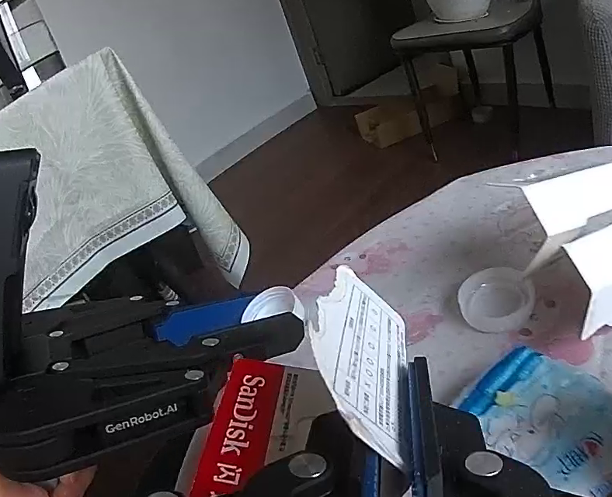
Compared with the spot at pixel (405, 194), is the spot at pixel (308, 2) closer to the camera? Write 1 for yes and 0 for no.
0
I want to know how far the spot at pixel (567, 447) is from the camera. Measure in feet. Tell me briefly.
It's 0.5 ft away.
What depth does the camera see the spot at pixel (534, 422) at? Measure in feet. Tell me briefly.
Its depth is about 0.5 ft.
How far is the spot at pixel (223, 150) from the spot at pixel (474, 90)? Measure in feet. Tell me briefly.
That's roughly 3.8 ft.
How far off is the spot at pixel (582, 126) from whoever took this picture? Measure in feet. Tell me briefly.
Close to 4.5 ft.
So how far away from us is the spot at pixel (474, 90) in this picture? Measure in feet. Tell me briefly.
I'd say 5.5 ft.
